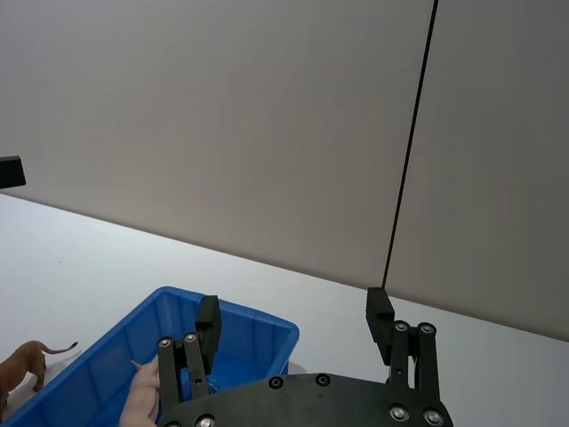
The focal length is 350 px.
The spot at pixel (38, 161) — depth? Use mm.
About 718 mm from the camera.

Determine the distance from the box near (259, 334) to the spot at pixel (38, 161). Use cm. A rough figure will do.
That's roughly 63 cm.

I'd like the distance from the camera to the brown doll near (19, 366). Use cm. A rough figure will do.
About 34 cm from the camera.

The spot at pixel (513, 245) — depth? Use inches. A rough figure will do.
Roughly 17 in.

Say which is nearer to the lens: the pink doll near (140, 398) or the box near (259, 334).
The pink doll is closer.

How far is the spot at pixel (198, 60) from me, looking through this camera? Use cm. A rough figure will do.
I'd say 50 cm.

